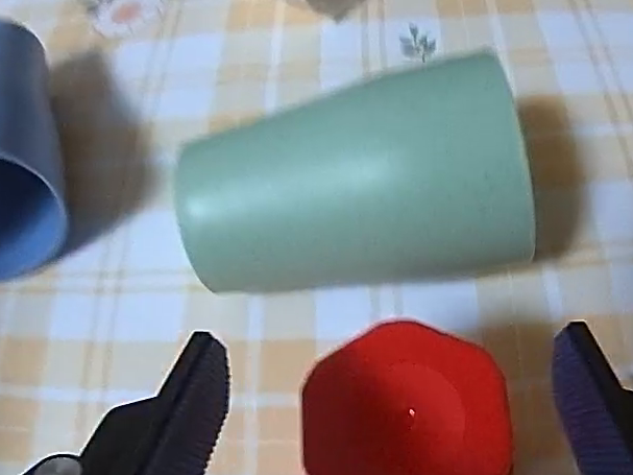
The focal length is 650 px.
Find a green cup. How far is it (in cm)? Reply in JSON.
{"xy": [397, 175], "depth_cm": 18.1}
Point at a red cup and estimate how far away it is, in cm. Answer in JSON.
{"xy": [404, 410], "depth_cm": 13.1}
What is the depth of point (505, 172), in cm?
17.6
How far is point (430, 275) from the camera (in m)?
0.21
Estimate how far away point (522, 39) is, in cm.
29.6
